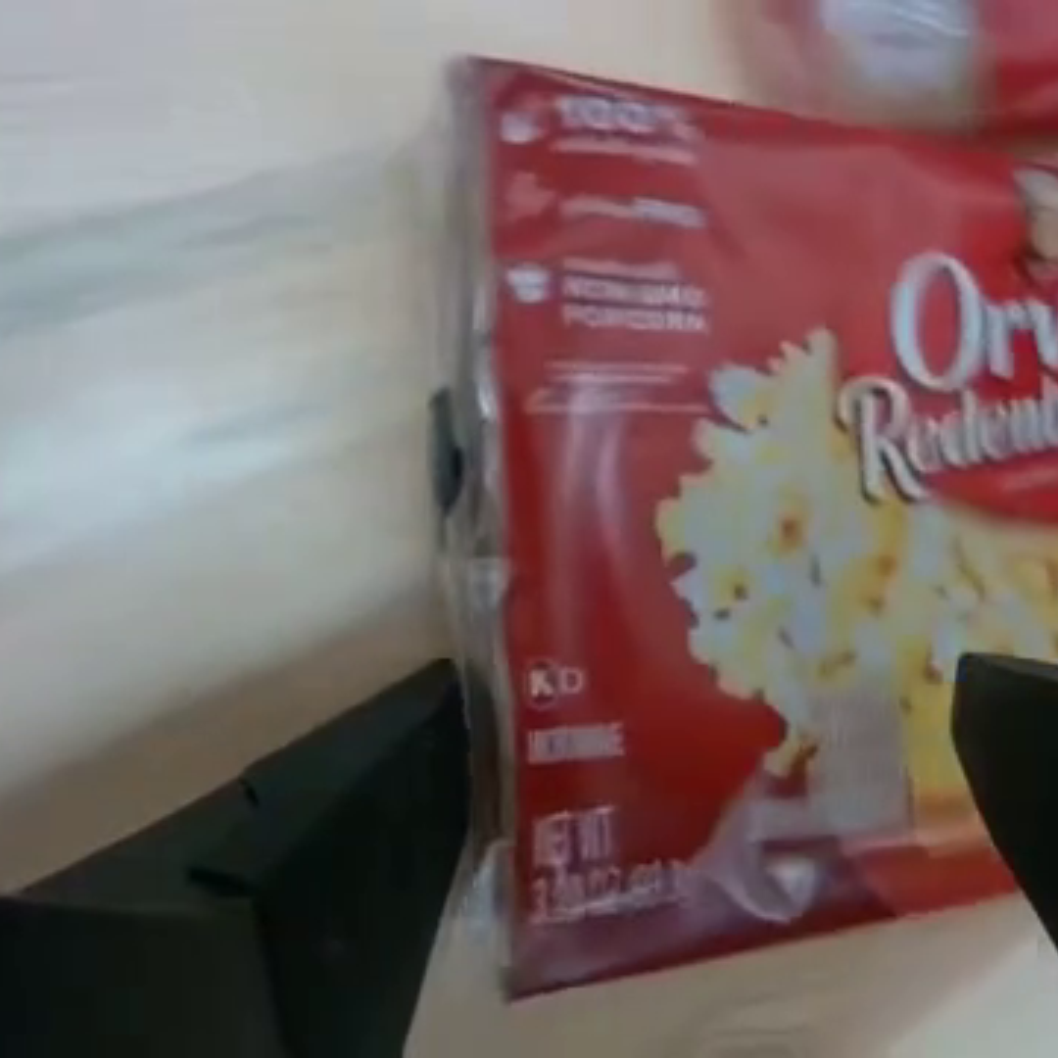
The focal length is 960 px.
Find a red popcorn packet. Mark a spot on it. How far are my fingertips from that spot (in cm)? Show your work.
Where the fingertips would meet: at (711, 706), depth: about 11.0 cm
Red popcorn packet: at (912, 395), depth: about 11.9 cm
Forward = object depth - fingertip depth = 11.9 - 11.0 = 0.9 cm
Right of the fingertips: about 2.6 cm
Down from the fingertips: about -3.7 cm
Distance = sqrt(forward^2 + right^2 + down^2) = sqrt(0.9^2 + 2.6^2 + (-3.7)^2) = 4.6 cm
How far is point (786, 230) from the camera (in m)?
0.114
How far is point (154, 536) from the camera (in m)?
0.100
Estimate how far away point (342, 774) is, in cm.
7.9
